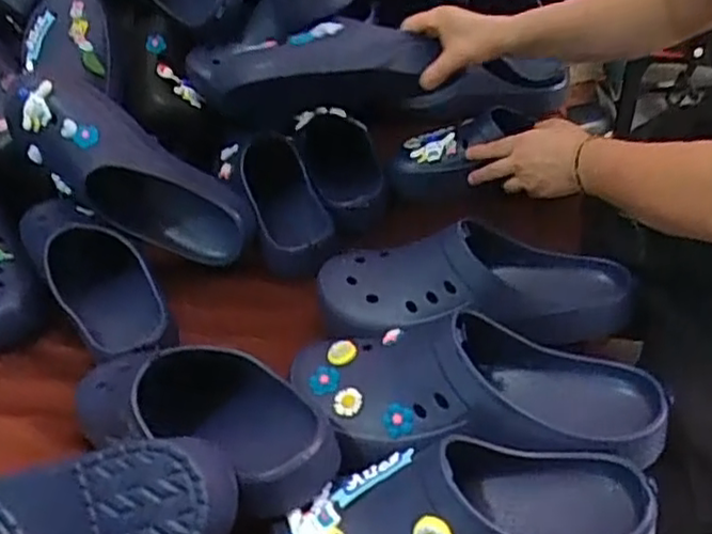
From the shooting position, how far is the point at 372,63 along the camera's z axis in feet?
2.55

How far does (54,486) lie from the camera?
1.645ft

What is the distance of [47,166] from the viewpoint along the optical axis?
2.768ft

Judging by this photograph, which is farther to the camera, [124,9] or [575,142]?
[124,9]

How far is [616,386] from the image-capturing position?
580 millimetres

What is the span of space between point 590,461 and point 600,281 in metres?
0.22

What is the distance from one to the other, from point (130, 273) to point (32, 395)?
156 millimetres

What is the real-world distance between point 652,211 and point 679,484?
0.811ft

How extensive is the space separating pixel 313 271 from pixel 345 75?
22.4cm

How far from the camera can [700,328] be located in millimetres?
638

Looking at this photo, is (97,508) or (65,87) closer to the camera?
(97,508)

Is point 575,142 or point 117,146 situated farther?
point 117,146

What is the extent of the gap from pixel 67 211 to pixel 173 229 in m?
0.14

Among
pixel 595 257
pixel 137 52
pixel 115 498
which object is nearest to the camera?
pixel 115 498

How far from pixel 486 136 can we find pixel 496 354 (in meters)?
0.33

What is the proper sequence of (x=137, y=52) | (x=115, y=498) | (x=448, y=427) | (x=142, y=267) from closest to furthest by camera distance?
(x=115, y=498) < (x=448, y=427) < (x=142, y=267) < (x=137, y=52)

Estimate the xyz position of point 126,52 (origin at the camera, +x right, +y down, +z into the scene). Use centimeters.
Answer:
(-29.4, -27.5, 93.7)

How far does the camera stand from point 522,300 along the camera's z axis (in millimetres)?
664

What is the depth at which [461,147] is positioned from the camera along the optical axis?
2.807ft

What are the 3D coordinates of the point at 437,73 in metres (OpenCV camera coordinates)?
(0.092, -0.219, 0.807)

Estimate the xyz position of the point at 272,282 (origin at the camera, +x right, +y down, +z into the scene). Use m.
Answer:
(-0.092, 0.017, 0.807)

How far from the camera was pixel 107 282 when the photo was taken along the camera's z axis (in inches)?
31.29

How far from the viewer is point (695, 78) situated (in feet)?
6.66
